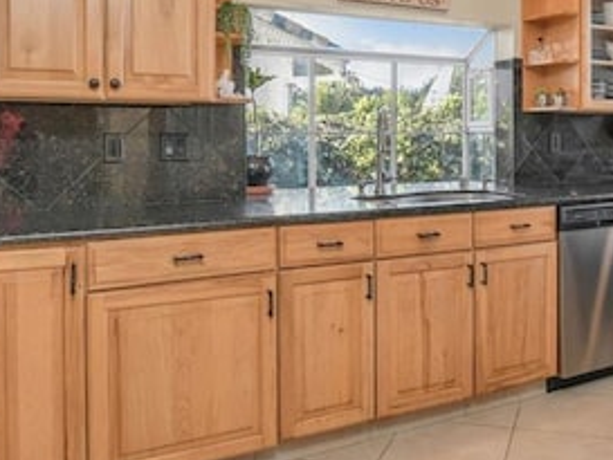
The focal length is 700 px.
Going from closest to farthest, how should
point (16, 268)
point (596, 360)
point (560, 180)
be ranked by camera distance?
point (16, 268) < point (596, 360) < point (560, 180)

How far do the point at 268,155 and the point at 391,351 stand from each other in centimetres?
114

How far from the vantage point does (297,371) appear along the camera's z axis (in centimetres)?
265

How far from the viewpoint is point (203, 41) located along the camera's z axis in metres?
2.67

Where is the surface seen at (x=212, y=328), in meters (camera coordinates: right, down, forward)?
(-0.29, 0.32, 2.51)

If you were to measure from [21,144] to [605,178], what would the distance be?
9.85 ft

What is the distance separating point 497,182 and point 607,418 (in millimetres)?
1342

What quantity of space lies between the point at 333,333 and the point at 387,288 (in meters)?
0.26

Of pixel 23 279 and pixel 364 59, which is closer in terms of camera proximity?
pixel 23 279

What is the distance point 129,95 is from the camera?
2.62 meters

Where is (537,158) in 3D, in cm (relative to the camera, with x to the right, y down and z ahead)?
(129, -39, 376)

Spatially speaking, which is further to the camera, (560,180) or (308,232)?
(560,180)

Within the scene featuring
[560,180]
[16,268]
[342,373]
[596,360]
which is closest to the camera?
[16,268]

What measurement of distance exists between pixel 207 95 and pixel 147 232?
0.61 meters

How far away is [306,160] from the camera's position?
368 cm

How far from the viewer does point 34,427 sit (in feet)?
7.88

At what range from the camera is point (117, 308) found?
2.40 m

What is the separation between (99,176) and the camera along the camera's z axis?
2908 mm

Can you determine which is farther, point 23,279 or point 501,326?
point 501,326

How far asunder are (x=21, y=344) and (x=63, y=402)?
0.23m

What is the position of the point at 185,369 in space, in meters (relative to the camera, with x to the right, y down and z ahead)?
(-0.37, 0.44, 2.50)

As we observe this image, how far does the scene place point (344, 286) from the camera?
8.76ft

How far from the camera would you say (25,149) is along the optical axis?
2810mm
